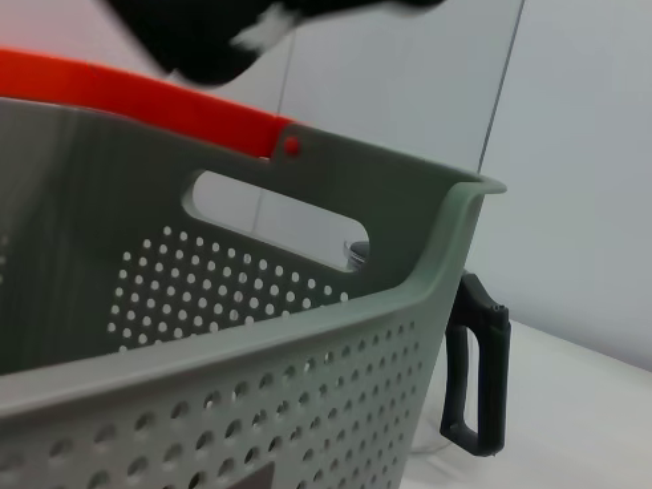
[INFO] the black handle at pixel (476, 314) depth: 48.9 cm
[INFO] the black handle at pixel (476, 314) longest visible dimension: 10.5 cm
